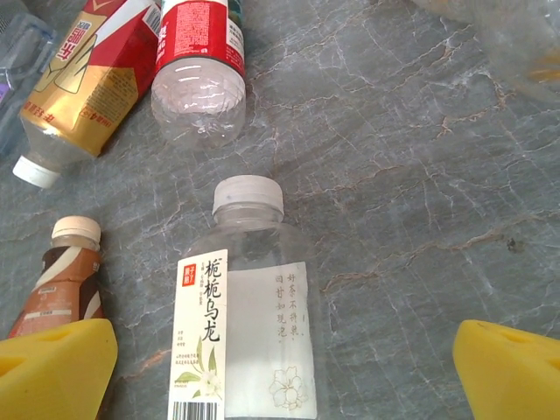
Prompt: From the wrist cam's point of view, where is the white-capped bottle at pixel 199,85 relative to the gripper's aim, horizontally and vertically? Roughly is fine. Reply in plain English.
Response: 0.05 metres to the left and 0.05 metres up in the end effector's frame.

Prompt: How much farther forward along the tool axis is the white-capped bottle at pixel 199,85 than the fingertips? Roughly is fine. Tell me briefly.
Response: 0.16 metres.

